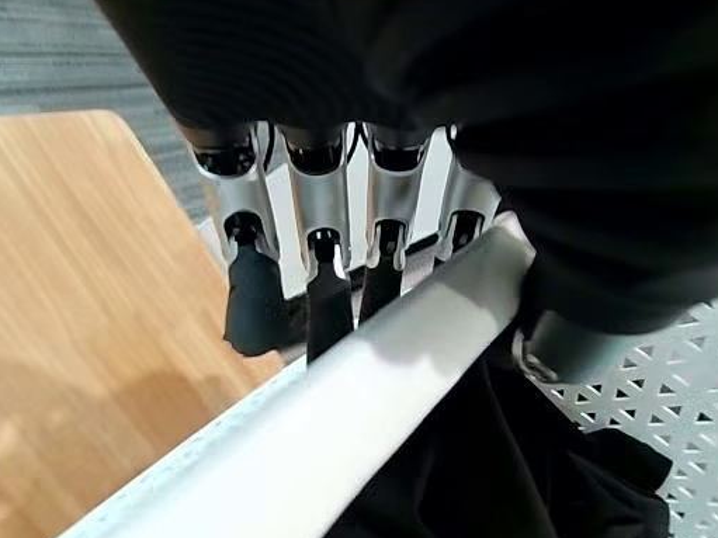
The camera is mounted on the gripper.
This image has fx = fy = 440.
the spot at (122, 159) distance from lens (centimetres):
36.4
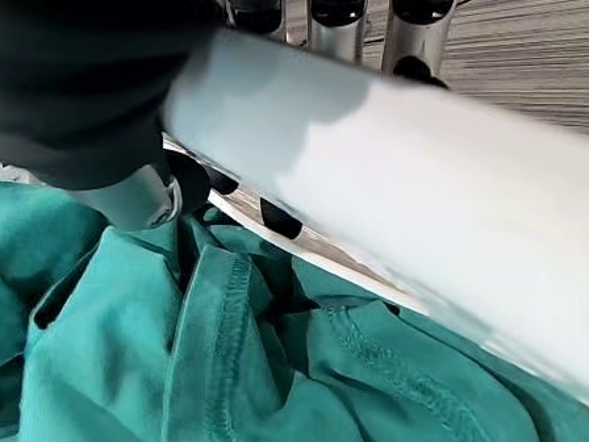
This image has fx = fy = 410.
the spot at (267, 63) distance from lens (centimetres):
7.3
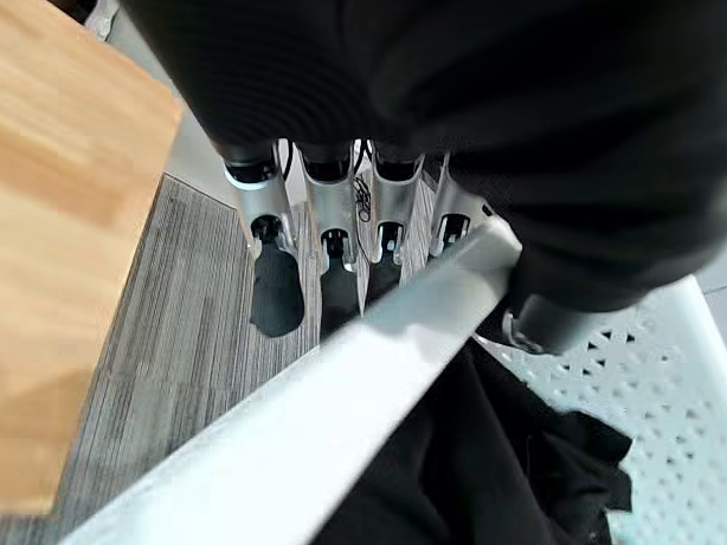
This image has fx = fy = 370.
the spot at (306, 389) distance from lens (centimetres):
8.1
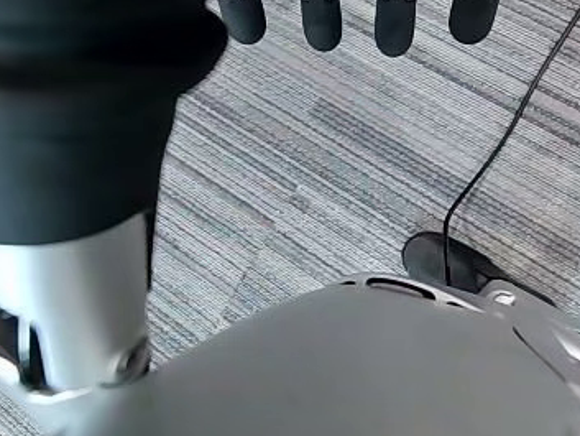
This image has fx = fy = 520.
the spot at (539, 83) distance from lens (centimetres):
55.0
